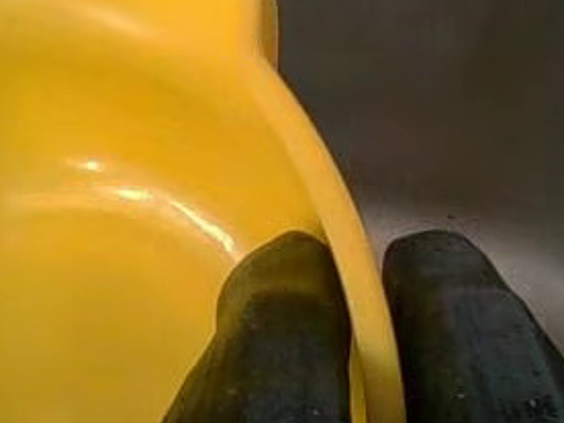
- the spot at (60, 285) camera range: 12.9 cm
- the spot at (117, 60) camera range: 12.4 cm
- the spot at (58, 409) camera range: 12.3 cm
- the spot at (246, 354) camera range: 6.7 cm
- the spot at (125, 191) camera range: 13.4 cm
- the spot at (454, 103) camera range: 27.2 cm
